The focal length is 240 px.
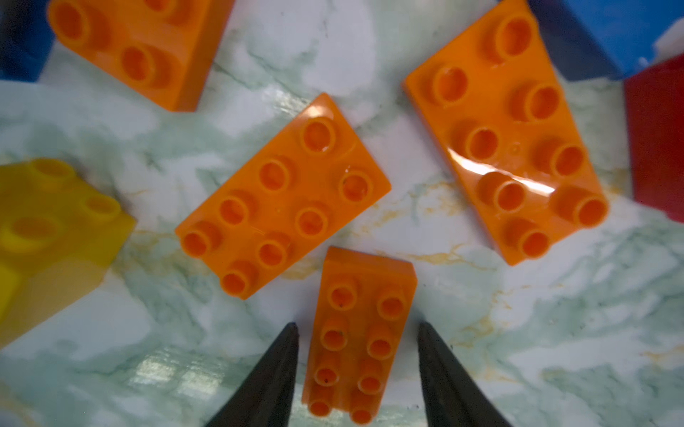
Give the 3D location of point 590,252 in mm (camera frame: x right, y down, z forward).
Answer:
(84, 17, 84)

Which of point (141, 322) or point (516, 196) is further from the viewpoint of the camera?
point (141, 322)

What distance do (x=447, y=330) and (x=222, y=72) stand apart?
0.386ft

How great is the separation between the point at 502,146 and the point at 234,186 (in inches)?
2.98

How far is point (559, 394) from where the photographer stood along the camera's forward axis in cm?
10.5

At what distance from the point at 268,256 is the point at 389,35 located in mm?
72

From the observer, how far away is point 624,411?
107 mm

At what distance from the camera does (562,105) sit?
6.1cm

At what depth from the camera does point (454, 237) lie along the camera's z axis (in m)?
0.085

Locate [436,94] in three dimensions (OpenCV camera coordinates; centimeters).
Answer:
(2.1, -2.5, 6.1)

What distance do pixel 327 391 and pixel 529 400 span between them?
0.299 feet

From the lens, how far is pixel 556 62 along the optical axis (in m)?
0.066

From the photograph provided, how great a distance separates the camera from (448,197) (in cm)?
8.0

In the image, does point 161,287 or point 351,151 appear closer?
point 351,151

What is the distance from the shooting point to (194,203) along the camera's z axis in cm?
8.4

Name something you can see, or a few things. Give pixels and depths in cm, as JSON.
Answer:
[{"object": "narrow orange lego brick", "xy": [358, 333], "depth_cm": 8.3}]

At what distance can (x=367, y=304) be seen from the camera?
8.0 cm

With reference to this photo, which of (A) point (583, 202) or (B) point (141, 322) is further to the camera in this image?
(B) point (141, 322)
